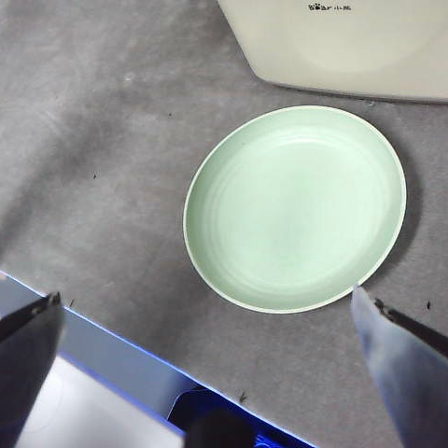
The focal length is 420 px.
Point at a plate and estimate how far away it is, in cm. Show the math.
Pixel: (294, 207)
Opposite edges: (184, 209), (405, 209)
Size in pixels = 405 - 184 = 221 px
Real size ~ 19.5 cm
Distance = focal length * real size / size in pixels = 420 * 19.5 / 221 = 37.1 cm
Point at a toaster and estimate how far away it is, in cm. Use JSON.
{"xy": [373, 47], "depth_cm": 32.3}
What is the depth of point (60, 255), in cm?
49.1
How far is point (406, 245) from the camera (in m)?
0.338
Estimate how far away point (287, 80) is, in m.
0.416
